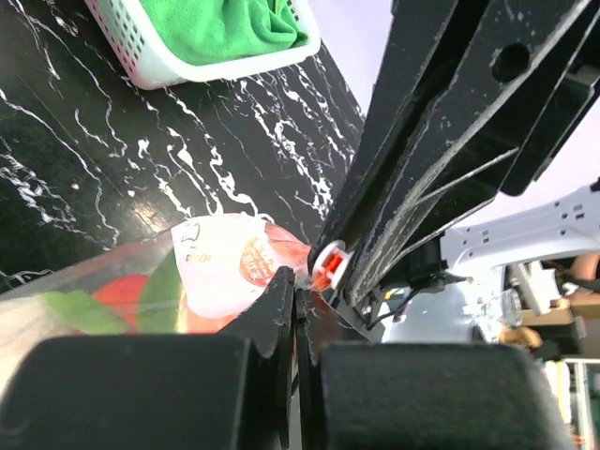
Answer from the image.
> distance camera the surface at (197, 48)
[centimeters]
36.1 centimeters.
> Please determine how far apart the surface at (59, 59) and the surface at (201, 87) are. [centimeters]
15.3 centimeters.
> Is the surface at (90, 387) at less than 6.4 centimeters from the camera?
Yes.
